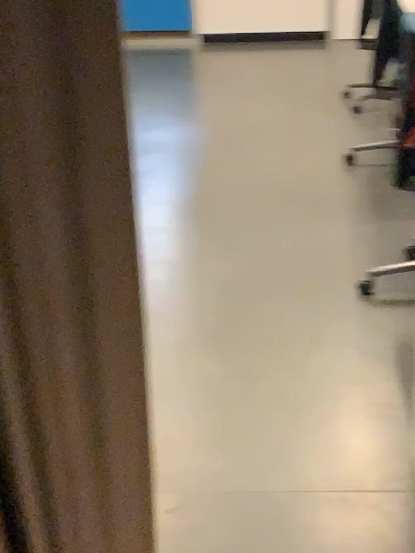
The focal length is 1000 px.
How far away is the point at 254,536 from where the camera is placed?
7.62 feet

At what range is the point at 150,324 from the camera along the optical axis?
3.40 meters

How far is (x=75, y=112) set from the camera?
1.47 meters

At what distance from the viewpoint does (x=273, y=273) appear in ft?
12.4

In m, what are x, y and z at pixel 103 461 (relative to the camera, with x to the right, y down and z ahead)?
(-0.18, 0.31, 1.71)

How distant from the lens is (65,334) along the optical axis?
1.61 meters

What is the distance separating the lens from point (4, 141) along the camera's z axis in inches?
58.0

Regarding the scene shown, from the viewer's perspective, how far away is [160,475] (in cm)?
257

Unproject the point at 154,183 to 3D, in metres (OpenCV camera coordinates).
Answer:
(-0.25, -0.45, 4.86)

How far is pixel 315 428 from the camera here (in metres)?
2.74

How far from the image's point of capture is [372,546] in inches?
88.9
